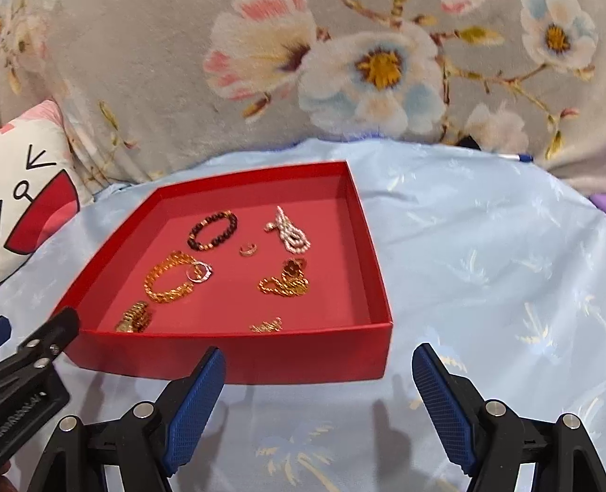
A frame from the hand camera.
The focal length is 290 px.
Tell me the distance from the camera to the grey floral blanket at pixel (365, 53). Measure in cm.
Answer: 34.5 centimetres or so.
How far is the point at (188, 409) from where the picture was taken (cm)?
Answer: 7.2 centimetres.
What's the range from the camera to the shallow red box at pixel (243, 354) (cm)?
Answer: Looks like 14.0 centimetres.
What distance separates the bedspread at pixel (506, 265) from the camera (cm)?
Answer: Somewhere near 21.9 centimetres.
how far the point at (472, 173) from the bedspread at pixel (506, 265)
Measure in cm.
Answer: It comes to 15.5 centimetres.
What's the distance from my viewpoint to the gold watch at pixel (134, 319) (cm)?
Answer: 19.5 centimetres from the camera.
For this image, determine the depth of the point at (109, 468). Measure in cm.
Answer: Around 10.6 centimetres.
